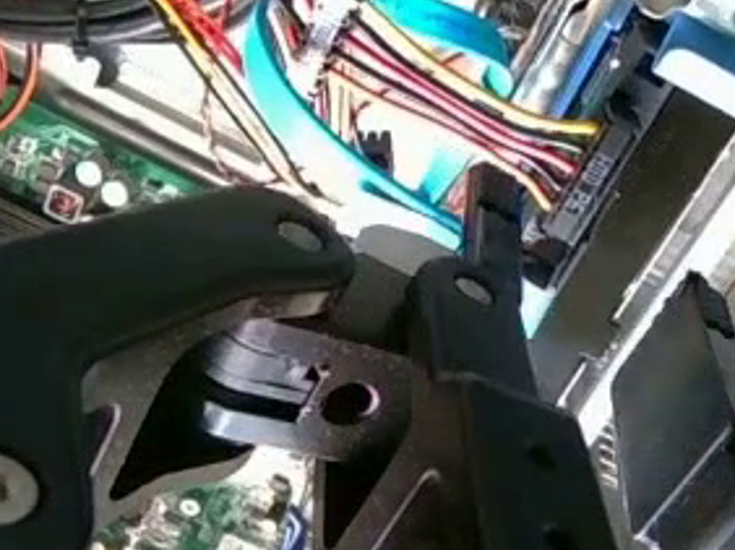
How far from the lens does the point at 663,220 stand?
0.581 feet

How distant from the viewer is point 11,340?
83 mm

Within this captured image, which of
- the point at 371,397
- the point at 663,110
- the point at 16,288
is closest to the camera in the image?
the point at 16,288

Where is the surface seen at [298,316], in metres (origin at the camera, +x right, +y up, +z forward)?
(-0.007, -0.004, 0.108)

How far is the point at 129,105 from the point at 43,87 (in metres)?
0.027

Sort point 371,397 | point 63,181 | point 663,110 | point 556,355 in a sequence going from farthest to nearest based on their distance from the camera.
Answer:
point 63,181 → point 556,355 → point 663,110 → point 371,397

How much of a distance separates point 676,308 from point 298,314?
0.231 feet

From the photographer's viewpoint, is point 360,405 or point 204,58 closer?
point 360,405

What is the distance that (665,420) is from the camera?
5.39 inches

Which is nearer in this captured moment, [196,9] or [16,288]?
[16,288]

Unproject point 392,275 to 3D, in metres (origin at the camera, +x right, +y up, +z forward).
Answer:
(0.003, 0.000, 0.118)

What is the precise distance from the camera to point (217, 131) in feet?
1.111

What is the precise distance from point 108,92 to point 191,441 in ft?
0.841

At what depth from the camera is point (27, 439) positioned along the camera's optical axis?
0.245ft

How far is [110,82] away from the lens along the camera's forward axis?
34.2 centimetres

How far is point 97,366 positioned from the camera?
0.085 m

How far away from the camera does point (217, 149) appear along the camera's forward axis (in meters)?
0.342

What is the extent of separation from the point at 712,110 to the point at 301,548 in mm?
268

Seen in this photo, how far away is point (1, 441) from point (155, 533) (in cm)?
34.6

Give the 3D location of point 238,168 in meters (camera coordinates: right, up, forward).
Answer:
(-0.041, 0.034, 0.346)

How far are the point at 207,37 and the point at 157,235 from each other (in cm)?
16.2

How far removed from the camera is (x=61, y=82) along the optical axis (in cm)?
34.4
